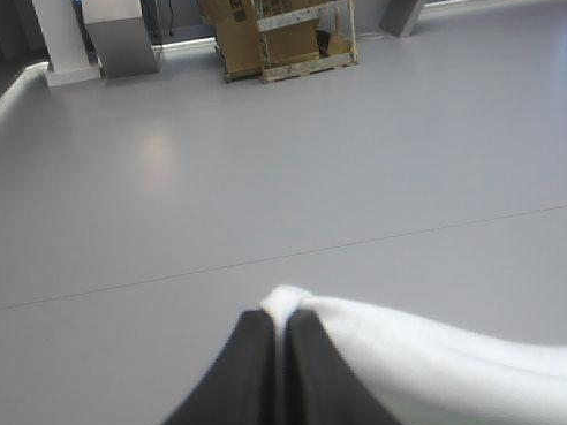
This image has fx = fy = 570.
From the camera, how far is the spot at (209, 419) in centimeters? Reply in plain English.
In camera coordinates, the spot at (209, 419) has a depth of 7.8 cm.
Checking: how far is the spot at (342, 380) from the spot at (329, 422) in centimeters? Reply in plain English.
In the real scene, the spot at (342, 380) and the spot at (329, 422) are separated by 1.3 cm, point to point.
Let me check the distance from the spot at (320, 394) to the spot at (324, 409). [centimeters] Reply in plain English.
The vector from the spot at (320, 394) to the spot at (324, 409) has a length of 0.4 cm.
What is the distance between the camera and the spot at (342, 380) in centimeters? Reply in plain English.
The spot at (342, 380) sits 8.9 cm from the camera.
